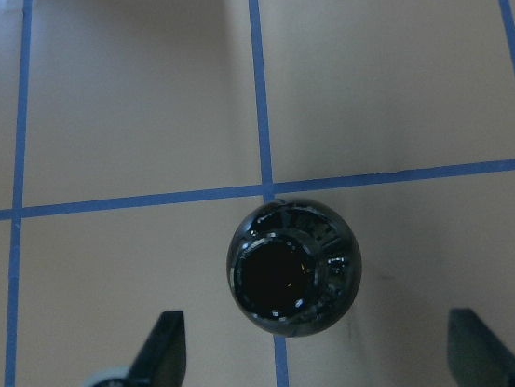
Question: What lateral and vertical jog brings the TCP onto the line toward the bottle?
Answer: 1cm left / 3cm up

